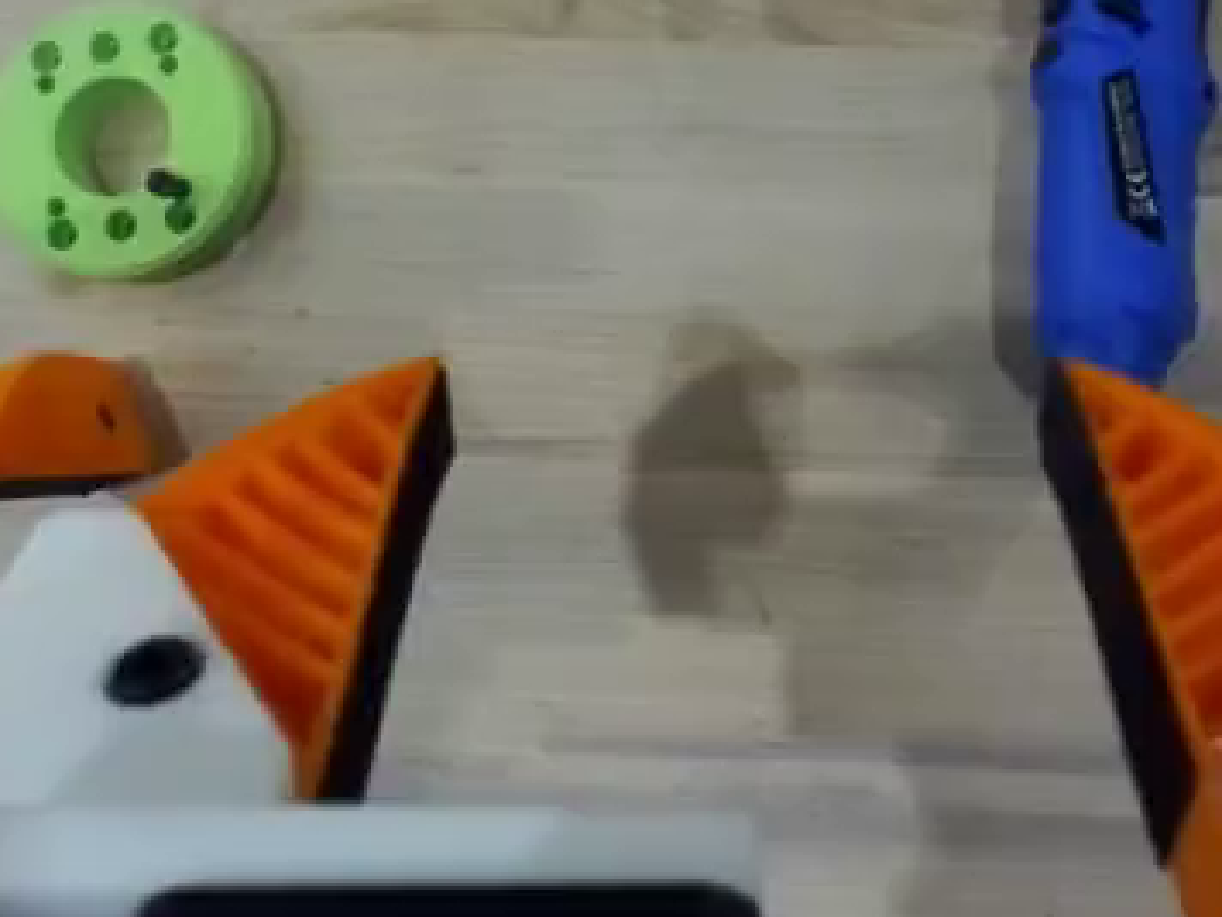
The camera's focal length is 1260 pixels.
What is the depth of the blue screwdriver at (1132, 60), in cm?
36.7
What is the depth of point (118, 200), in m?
0.394
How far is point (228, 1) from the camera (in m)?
0.419
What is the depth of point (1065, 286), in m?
0.362
